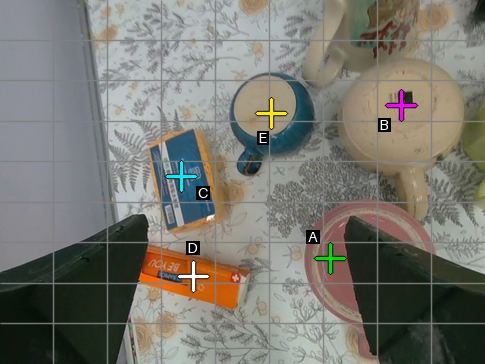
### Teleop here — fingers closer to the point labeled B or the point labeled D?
point labeled B

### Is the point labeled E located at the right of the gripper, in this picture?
Yep.

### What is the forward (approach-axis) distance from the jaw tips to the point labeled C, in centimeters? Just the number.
16.1

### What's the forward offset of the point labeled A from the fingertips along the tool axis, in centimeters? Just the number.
2.4

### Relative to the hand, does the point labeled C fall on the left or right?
left

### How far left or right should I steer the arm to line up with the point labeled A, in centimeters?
5.8 right

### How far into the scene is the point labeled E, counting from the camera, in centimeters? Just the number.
31.8

